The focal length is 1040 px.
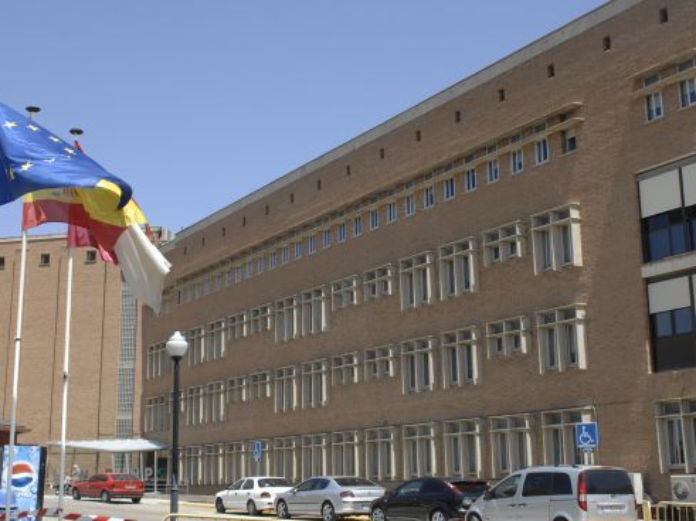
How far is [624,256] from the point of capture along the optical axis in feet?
103

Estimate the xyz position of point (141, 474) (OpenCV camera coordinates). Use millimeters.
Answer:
(-12933, 13420, 65151)

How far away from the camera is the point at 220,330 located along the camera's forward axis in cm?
5736

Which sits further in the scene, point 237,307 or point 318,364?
point 237,307

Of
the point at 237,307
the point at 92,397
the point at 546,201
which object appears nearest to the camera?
the point at 546,201

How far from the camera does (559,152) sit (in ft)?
112

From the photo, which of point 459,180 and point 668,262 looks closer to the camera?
point 668,262

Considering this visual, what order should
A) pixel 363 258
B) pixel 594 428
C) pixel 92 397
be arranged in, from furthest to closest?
1. pixel 92 397
2. pixel 363 258
3. pixel 594 428

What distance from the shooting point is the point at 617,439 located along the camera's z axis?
31015mm

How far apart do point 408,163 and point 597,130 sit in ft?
35.2

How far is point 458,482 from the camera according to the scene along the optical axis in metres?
29.0

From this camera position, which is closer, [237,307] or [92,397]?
[237,307]

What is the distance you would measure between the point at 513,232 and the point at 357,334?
10.9m

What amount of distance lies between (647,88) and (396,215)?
558 inches

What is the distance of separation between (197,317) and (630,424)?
34.6m

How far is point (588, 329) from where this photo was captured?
32.5 m

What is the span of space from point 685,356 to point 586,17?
1154 cm

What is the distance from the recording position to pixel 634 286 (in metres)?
31.0

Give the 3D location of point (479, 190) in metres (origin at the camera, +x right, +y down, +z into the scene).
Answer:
(4.79, -2.55, 37.87)

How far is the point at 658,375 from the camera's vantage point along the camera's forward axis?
2983cm

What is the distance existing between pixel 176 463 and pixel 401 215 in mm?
22719

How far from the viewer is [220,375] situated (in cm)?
5667

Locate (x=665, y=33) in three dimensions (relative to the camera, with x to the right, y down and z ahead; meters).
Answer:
(9.33, -6.69, 30.61)
